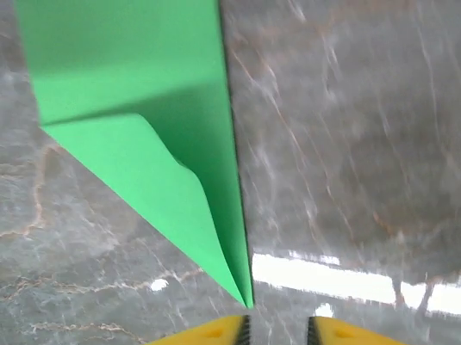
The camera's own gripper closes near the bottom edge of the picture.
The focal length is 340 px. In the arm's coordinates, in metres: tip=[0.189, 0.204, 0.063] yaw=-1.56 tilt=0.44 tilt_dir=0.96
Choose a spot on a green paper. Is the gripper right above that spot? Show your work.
Green paper: at (114, 64)
Spot straight below the gripper: (323, 265)
Gap right in the image ≈ -0.097 m
Gap up in the image ≈ 0.085 m
Image right, in the arm's axes = (cos(yaw), sin(yaw)) = (cos(-1.56), sin(-1.56)) = (0.011, -1.000)
Image up, in the arm's axes = (-sin(yaw), cos(yaw)) = (1.000, 0.011)
Move = gap right × image right + gap up × image up = -0.097 × (0.011, -1.000) + 0.085 × (1.000, 0.011) = (0.084, 0.098) m
Goal = tip + move = (0.189, 0.204) + (0.084, 0.098) = (0.273, 0.302) m
Distance to move = √(0.084² + 0.098²) = 0.129 m
Lined up (within 0.02 m)? 0.129 ≥ 0.02, so no
